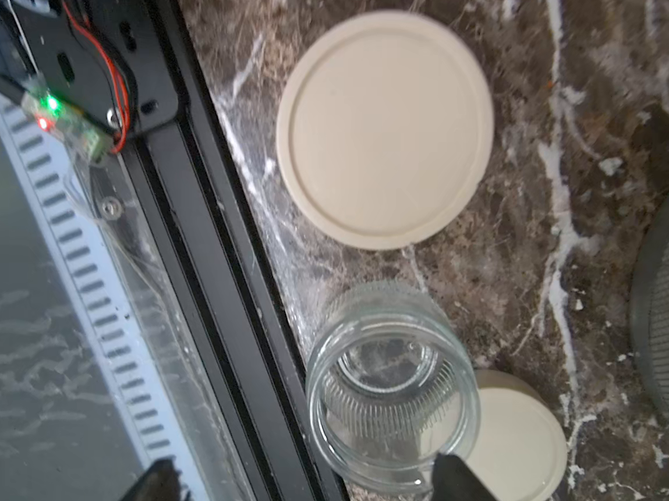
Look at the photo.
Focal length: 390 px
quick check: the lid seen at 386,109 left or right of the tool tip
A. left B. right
B.
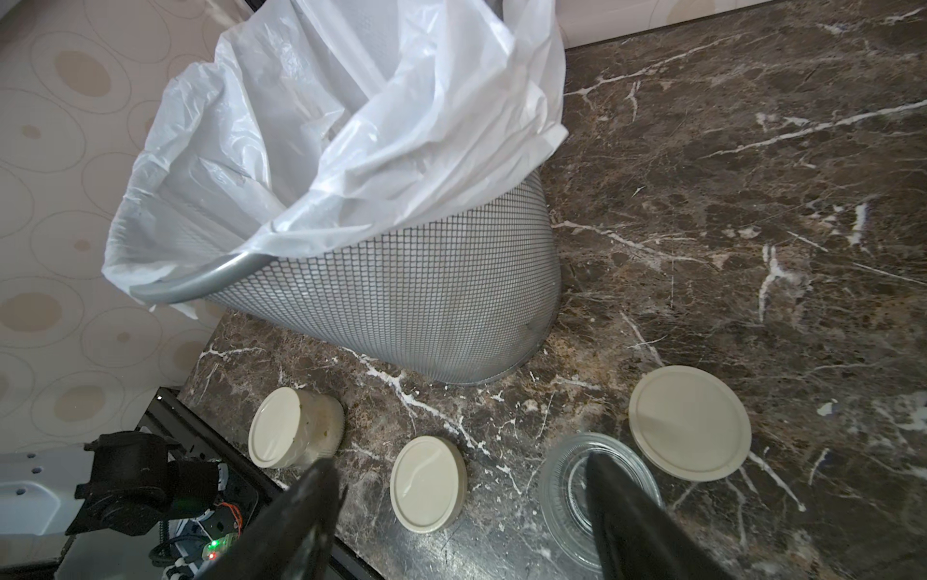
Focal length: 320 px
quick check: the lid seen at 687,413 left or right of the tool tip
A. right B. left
A.
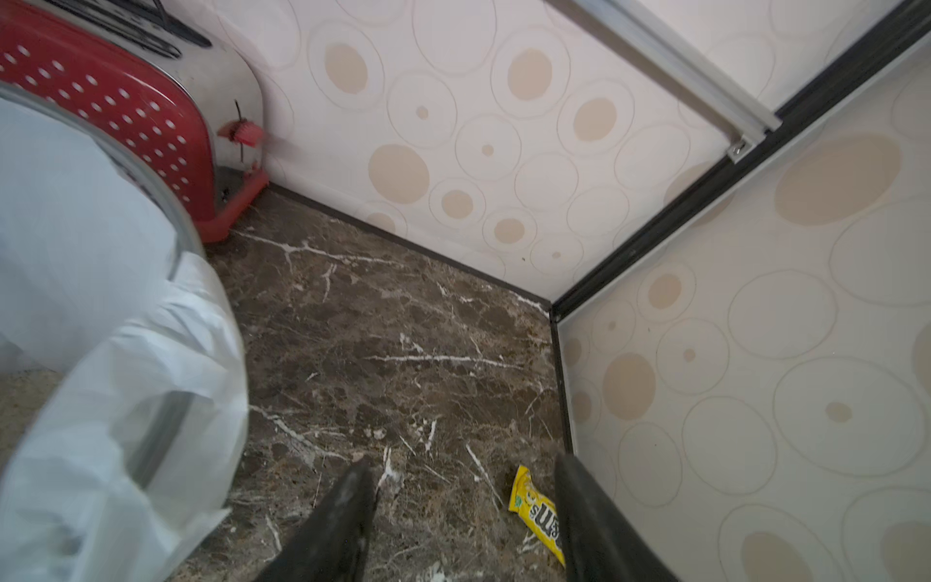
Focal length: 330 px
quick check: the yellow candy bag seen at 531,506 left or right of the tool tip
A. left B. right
B.
